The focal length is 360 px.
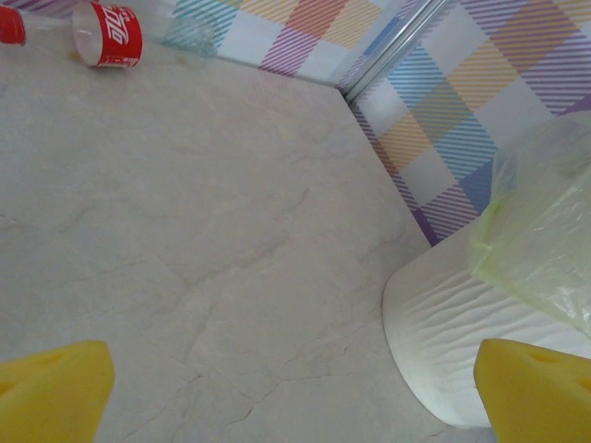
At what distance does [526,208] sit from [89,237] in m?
0.39

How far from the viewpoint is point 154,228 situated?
345 mm

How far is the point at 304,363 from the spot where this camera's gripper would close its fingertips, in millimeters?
292

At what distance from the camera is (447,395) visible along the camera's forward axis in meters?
0.40

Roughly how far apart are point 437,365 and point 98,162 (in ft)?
1.34

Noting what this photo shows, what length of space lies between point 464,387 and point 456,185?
0.40 metres

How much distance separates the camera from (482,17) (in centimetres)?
61.1

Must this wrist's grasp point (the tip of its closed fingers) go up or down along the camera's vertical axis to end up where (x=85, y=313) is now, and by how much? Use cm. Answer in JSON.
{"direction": "down", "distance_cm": 3.4}

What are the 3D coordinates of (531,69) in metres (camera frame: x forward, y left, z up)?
(0.570, -0.384, 0.244)

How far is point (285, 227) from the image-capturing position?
450mm

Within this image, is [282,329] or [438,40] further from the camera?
[438,40]

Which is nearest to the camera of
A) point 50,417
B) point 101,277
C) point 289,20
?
point 50,417

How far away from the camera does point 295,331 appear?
0.38 metres

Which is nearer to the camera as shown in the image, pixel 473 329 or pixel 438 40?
pixel 473 329

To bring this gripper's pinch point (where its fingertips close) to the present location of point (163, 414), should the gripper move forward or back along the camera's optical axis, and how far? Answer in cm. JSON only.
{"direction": "forward", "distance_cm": 17.6}

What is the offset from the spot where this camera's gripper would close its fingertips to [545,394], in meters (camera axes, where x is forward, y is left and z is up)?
(-0.023, -0.049, 0.002)

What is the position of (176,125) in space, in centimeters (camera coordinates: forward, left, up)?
(43.4, 13.6, 11.7)

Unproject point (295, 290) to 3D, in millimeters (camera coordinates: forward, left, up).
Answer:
(407, -6, -76)

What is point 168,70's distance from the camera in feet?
1.56

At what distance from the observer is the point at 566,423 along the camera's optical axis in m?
0.07

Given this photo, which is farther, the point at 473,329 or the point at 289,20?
the point at 289,20

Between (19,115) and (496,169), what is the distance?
505 millimetres

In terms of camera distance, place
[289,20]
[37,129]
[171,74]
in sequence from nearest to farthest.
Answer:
[37,129] < [171,74] < [289,20]

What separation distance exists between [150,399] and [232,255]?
0.511ft

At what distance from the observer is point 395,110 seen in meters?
0.74

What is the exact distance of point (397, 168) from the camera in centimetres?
75.3

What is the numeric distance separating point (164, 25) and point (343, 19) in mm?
303
